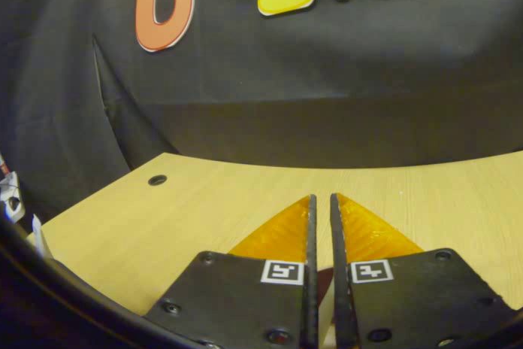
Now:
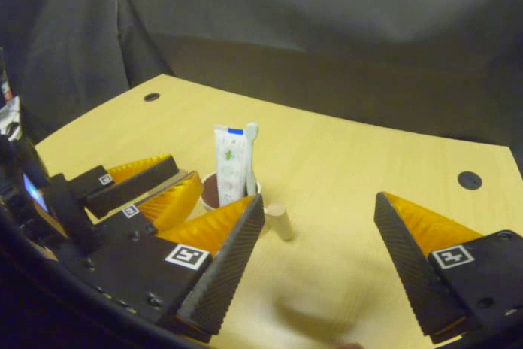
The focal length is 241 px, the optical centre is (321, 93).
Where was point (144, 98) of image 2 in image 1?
[149, 182]
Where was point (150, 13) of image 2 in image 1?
[137, 81]
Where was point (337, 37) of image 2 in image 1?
[388, 69]
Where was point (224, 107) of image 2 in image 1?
[251, 182]
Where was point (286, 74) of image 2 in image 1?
[329, 128]
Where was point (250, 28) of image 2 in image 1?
[269, 79]
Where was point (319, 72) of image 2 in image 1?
[373, 117]
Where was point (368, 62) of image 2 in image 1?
[432, 90]
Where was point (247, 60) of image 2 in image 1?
[272, 120]
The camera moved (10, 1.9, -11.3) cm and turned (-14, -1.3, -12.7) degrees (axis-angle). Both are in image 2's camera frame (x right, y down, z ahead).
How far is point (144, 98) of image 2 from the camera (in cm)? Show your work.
Same point in image 1: (149, 182)
Lens distortion: too large to triangulate
Depth by eye ≈ 57.7 cm
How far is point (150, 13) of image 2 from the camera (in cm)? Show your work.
Same point in image 1: (137, 81)
Lens distortion: too large to triangulate
Depth by eye ≈ 63.8 cm
